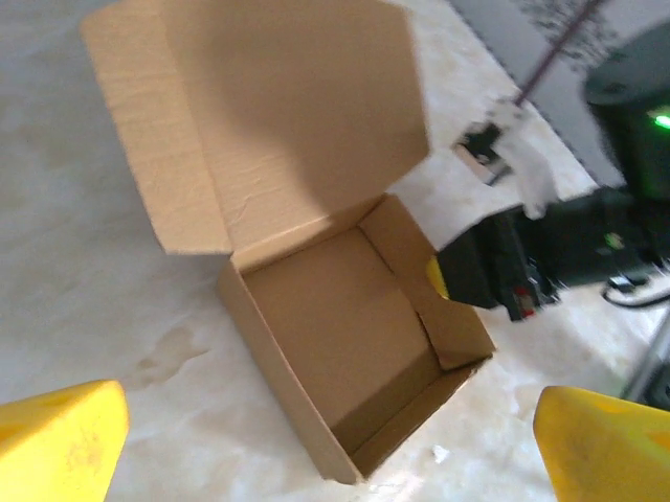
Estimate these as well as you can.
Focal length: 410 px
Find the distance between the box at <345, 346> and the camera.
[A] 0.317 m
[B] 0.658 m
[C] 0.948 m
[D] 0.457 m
[A]

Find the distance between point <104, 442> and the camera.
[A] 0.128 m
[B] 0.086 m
[B]

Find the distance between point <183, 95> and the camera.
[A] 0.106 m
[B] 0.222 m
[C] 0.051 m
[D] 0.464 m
[B]

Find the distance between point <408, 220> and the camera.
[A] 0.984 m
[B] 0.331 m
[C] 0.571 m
[B]

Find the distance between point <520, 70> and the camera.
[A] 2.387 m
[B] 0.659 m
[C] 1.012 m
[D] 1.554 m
[B]

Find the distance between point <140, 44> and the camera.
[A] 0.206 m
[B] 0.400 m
[A]

